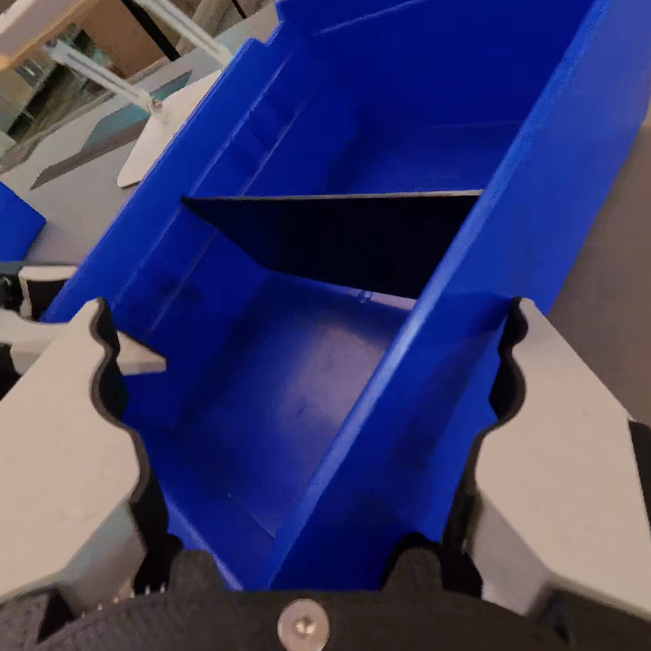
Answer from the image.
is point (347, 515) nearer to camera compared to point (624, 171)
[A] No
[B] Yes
B
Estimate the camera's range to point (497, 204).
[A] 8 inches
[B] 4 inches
B
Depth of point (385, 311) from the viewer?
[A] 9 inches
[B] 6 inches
A
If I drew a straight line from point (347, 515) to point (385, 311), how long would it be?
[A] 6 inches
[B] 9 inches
A
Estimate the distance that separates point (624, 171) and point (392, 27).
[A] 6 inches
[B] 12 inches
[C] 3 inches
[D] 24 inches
A
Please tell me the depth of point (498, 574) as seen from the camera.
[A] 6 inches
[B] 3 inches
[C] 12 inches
B
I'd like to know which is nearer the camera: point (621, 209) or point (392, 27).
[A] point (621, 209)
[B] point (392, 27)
A
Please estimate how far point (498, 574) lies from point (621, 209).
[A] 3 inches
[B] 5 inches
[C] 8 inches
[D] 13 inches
C
